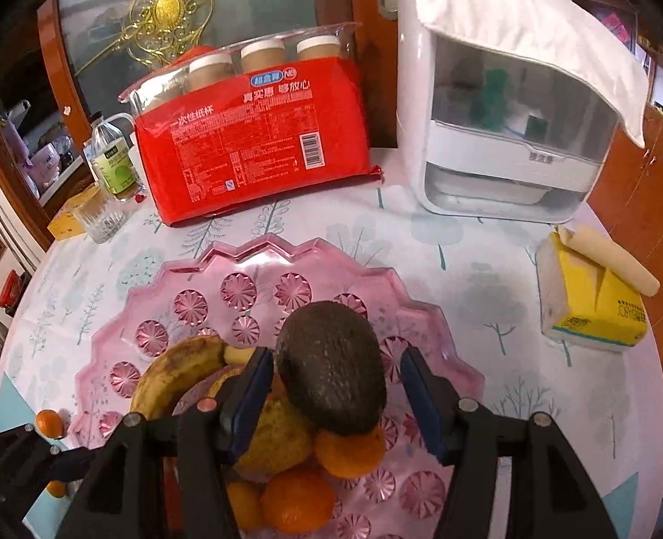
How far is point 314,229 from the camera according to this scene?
29.2 centimetres

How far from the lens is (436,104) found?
186 millimetres

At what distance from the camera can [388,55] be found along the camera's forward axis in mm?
292

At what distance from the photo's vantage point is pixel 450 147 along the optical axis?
20.7cm

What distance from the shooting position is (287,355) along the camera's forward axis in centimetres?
12.4

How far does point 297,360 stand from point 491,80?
0.258m

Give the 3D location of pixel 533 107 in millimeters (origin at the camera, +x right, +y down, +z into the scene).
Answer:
(189, -157, 167)

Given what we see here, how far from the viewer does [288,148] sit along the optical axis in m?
0.279

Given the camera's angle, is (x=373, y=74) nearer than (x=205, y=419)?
No

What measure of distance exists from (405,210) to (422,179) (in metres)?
0.051

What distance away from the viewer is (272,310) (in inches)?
7.71

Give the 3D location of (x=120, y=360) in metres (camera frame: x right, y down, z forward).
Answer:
(-0.166, 0.069, 0.155)

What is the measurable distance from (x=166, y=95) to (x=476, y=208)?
15.49 inches

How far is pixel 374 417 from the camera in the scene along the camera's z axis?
0.340 feet

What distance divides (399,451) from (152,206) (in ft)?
1.575

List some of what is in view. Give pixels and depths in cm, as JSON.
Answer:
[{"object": "tree-print tablecloth", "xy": [468, 242], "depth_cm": 26.1}, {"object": "avocado", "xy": [331, 370], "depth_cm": 10.9}]

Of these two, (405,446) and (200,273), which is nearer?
(405,446)

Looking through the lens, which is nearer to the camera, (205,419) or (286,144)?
(205,419)
